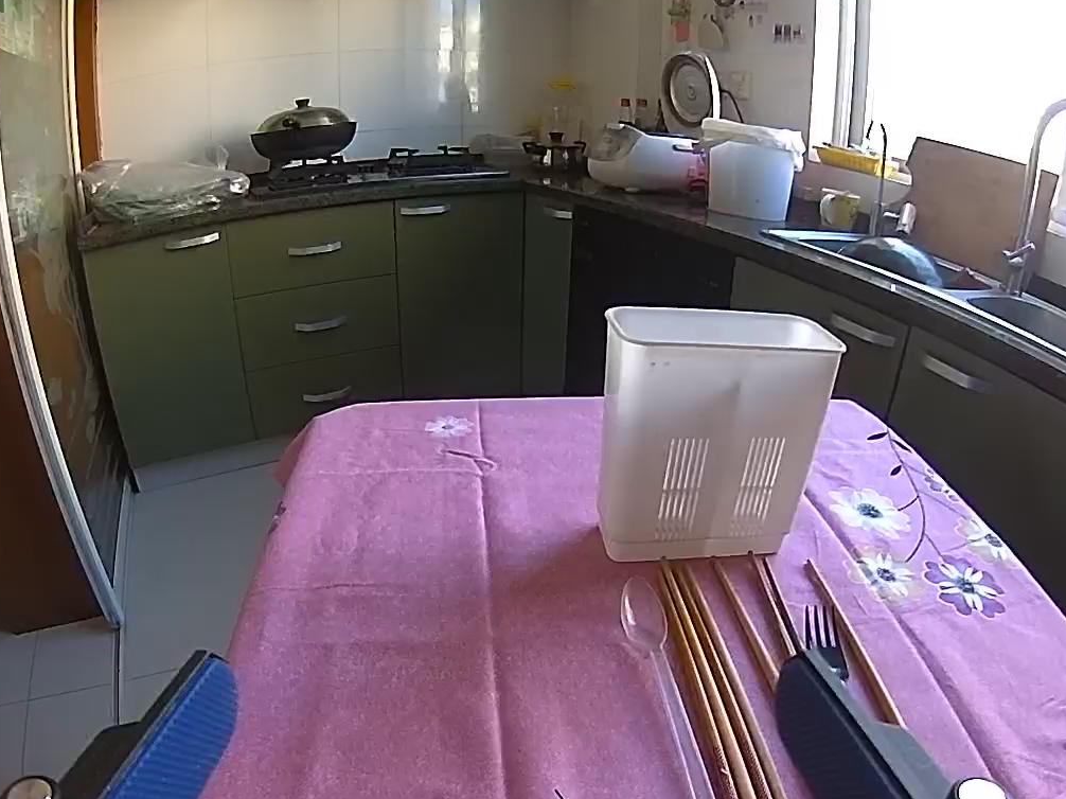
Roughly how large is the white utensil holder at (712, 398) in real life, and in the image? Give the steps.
True size ~ 16.2 cm
Opposite edges: (715, 555), (725, 310)
Size in pixels = sqrt((725 - 715)**2 + (555 - 310)**2) = 245 px
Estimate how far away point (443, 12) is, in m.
1.89
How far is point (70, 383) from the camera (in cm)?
126.2
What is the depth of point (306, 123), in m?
1.58
